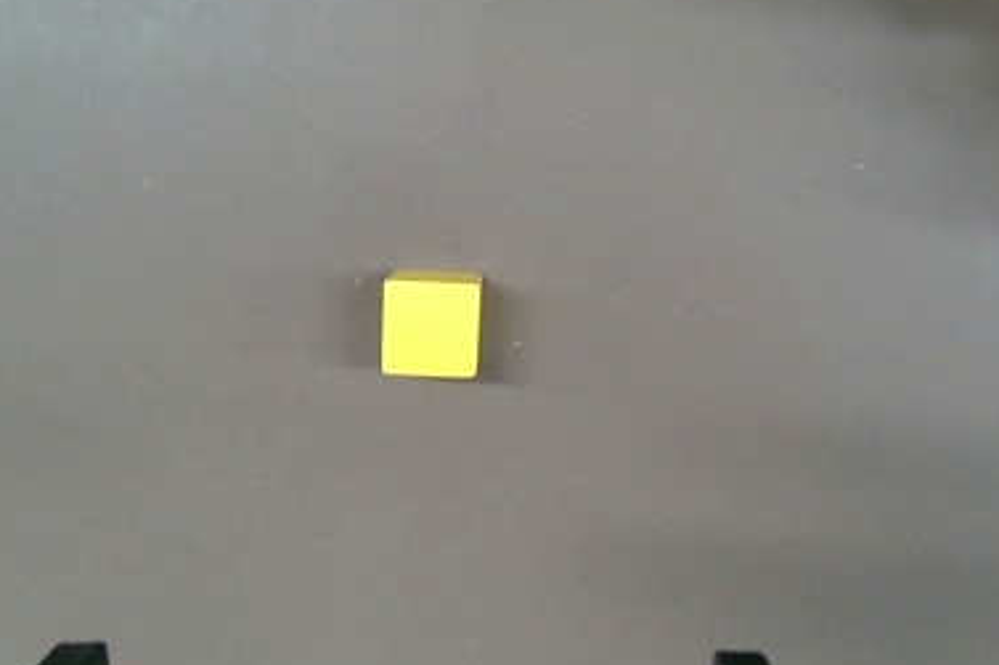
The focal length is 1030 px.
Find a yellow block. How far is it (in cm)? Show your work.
Location: (433, 311)
Edges: (428, 377), (433, 274)
Size in the image = √((433 - 428)² + (377 - 274)²) = 103 px
Real size ≈ 5.6 cm
Distance from the camera = focal length · real size / size in the image = 1030 · 5.6 / 103 = 56.0 cm
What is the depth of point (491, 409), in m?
0.59
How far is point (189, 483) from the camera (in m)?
0.61
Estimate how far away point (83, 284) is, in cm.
58.9
